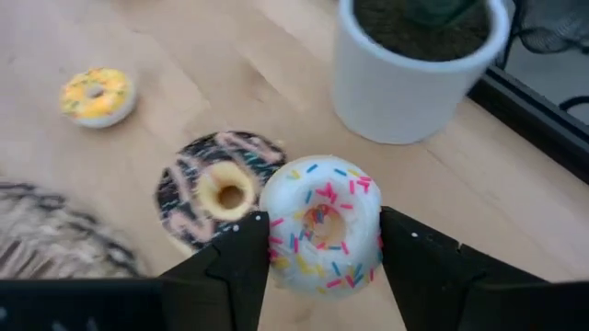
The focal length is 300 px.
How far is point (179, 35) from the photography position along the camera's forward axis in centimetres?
25.1

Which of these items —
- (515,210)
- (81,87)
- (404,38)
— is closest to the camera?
(404,38)

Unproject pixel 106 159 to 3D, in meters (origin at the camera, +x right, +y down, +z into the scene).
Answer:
(-0.127, -0.006, 0.197)

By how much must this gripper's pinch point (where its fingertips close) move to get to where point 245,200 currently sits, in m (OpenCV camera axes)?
(-0.037, -0.002, 0.047)

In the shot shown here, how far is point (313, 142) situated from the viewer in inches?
7.95

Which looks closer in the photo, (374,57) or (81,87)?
(374,57)

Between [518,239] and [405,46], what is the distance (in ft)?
0.422

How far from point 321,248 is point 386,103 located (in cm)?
11.4

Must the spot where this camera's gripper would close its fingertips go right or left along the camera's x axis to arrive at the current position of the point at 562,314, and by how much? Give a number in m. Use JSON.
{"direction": "right", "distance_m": 0.026}

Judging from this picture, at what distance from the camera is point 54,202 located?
0.597 ft

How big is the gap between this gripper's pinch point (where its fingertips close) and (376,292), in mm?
76

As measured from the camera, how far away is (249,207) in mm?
154

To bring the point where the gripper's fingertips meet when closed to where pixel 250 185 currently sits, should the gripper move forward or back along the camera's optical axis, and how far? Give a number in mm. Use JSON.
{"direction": "forward", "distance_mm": 49}

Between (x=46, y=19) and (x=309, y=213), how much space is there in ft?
1.039

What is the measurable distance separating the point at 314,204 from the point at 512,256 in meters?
0.142

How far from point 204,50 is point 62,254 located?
17.4 centimetres

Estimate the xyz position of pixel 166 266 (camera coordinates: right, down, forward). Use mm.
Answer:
(-73, 55, 165)

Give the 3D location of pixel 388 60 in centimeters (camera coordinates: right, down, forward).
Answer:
(4.8, -5.6, 15.3)

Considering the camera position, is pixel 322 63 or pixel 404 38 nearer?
pixel 404 38

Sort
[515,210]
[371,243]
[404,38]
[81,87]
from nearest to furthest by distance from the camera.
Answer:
[371,243], [404,38], [515,210], [81,87]

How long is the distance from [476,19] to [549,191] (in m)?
0.118

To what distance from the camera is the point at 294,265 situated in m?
0.089

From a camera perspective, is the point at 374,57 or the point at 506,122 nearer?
the point at 374,57

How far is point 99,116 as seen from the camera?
198 mm

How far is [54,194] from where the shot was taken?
185 millimetres

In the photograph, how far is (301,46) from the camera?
0.243 meters

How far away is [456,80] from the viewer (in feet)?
0.500
